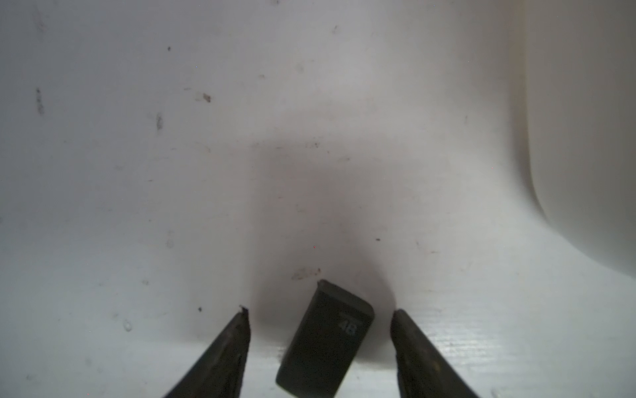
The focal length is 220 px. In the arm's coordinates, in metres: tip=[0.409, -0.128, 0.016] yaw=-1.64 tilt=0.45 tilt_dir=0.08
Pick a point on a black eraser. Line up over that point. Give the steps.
Black eraser: pixel (323, 344)
Where the gripper would land: (316, 320)
Offset right in the image ≈ 0.004 m
Offset up in the image ≈ -0.008 m
Image right, in the arm's axes = (cos(yaw), sin(yaw)) = (cos(-1.64), sin(-1.64)) = (-0.069, -0.998)
Image up, in the arm's axes = (-sin(yaw), cos(yaw)) = (0.998, -0.069)
Move = offset right · image right + offset up · image up = 0.004 · (-0.069, -0.998) + (-0.008) · (0.998, -0.069) = (-0.008, -0.003) m
Goal = tip + move = (0.409, -0.128) + (-0.008, -0.003) = (0.401, -0.131) m
Length of the move = √((-0.008)² + (-0.003)²) = 0.009 m
Lined up already (within 0.02 m)? 0.009 < 0.02, so yes
